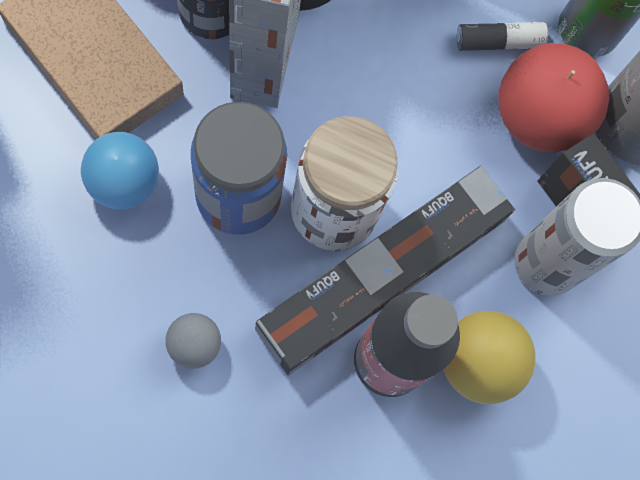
How far back from the lens is the spot at x=247, y=66? Use cm. -> 73.5 centimetres
How far is the can at x=579, y=237 to the jar at x=238, y=167? Use cm. -> 22.5 centimetres
depth of the spot at x=298, y=211
Use cm. -> 73.3 centimetres
The spot at x=386, y=307 is how far from the camera? Use cm. -> 64.4 centimetres
Please estimate how far the spot at x=109, y=207 lies from the ball at x=119, y=170. Use cm. -> 3.7 centimetres
camera to the jar at x=238, y=167 distance pls
Use cm. -> 66.3 centimetres
